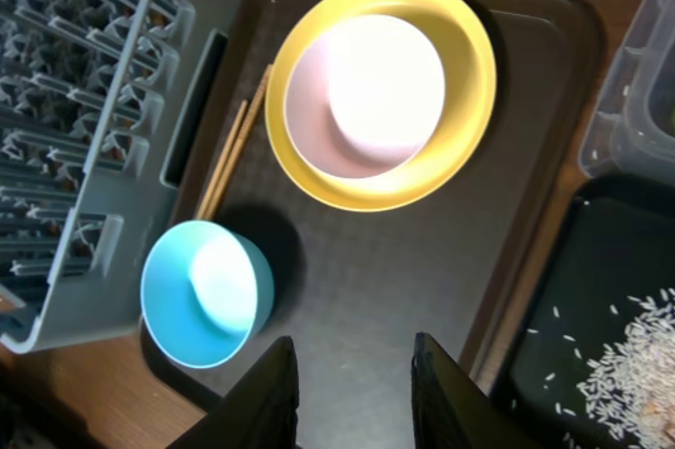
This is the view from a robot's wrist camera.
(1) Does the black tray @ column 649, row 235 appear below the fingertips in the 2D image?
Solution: No.
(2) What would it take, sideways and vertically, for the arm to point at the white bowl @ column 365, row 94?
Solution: Right by 1.4 centimeters; up by 2.5 centimeters.
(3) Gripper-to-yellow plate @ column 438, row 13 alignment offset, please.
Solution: Right by 6.9 centimeters; up by 8.5 centimeters.
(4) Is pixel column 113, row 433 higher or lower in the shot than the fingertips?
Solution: Lower.
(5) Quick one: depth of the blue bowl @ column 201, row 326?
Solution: 37.7 centimeters.
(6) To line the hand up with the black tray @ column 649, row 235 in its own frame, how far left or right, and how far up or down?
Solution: Right by 19.5 centimeters; down by 4.8 centimeters.
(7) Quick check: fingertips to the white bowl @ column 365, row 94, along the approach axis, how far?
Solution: 27.3 centimeters.
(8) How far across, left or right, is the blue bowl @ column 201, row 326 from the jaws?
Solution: Left by 13.4 centimeters.
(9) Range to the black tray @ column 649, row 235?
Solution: 26.3 centimeters.
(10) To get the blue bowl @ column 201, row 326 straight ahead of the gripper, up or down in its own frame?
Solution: Down.
